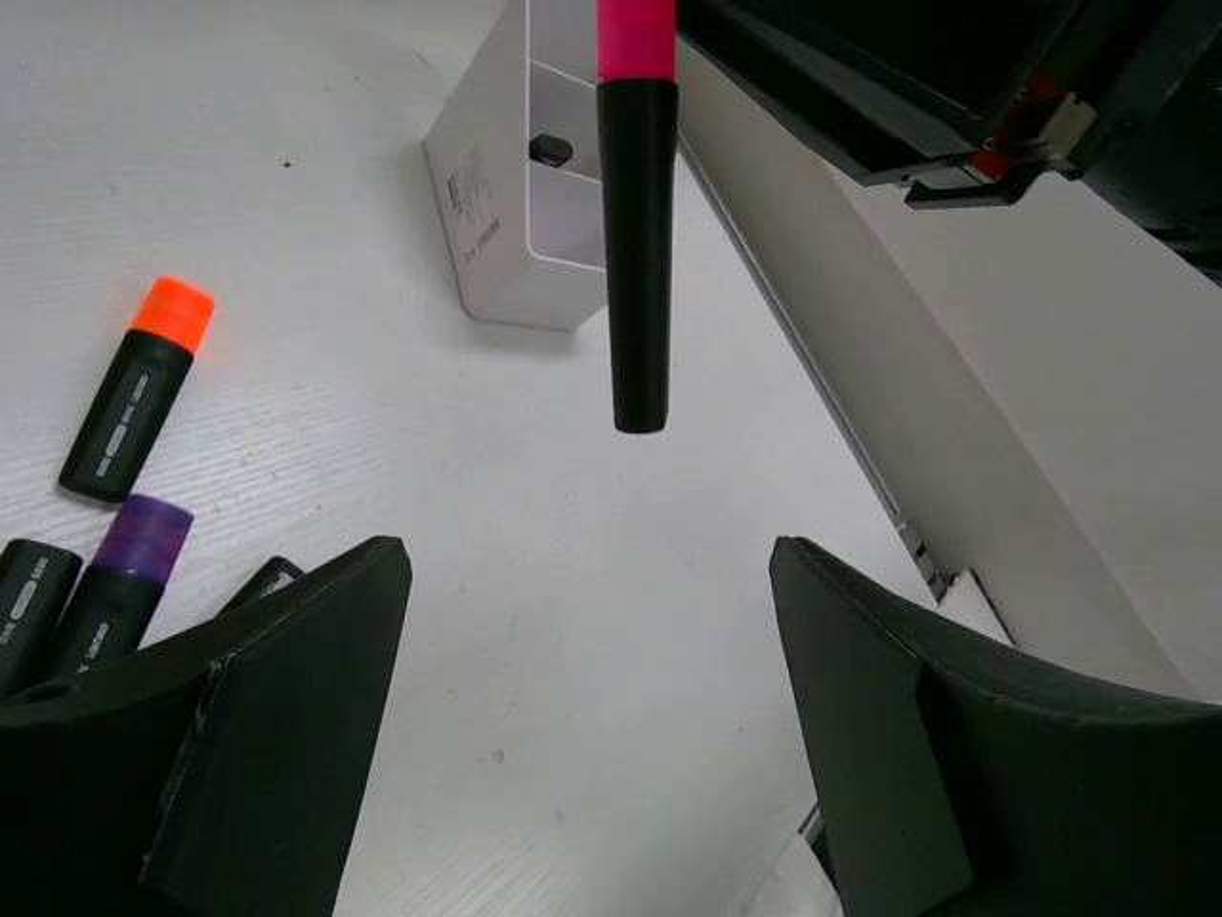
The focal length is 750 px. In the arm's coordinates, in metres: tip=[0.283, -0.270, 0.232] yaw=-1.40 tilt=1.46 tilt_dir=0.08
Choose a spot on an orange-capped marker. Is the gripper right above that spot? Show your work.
Orange-capped marker: at (136, 390)
Where the gripper would land: (263, 737)
Offset right in the image ≈ -0.085 m
Offset up in the image ≈ 0.124 m
Image right, in the arm's axes = (cos(yaw), sin(yaw)) = (cos(-1.40), sin(-1.40)) = (0.170, -0.985)
Image up, in the arm's axes = (-sin(yaw), cos(yaw)) = (0.985, 0.170)
Move = offset right × image right + offset up × image up = -0.085 × (0.170, -0.985) + 0.124 × (0.985, 0.170) = (0.108, 0.105) m
Target = tip + move = (0.283, -0.270) + (0.108, 0.105) = (0.391, -0.165) m
Distance to move = √(0.108² + 0.105²) = 0.151 m
Lined up (within 0.02 m)? 0.151 ≥ 0.02, so no
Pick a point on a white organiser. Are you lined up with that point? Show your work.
White organiser: at (503, 220)
Where the gripper would land: (263, 737)
Offset right in the image ≈ 0.049 m
Offset up in the image ≈ 0.278 m
Image right, in the arm's axes = (cos(yaw), sin(yaw)) = (cos(-1.40), sin(-1.40)) = (0.170, -0.985)
Image up, in the arm's axes = (-sin(yaw), cos(yaw)) = (0.985, 0.170)
Move = offset right × image right + offset up × image up = 0.049 × (0.170, -0.985) + 0.278 × (0.985, 0.170) = (0.282, -0.001) m
Target = tip + move = (0.283, -0.270) + (0.282, -0.001) = (0.565, -0.271) m
Distance to move = √(0.282² + (-0.001)²) = 0.282 m
Lined up (within 0.02 m)? 0.282 ≥ 0.02, so no
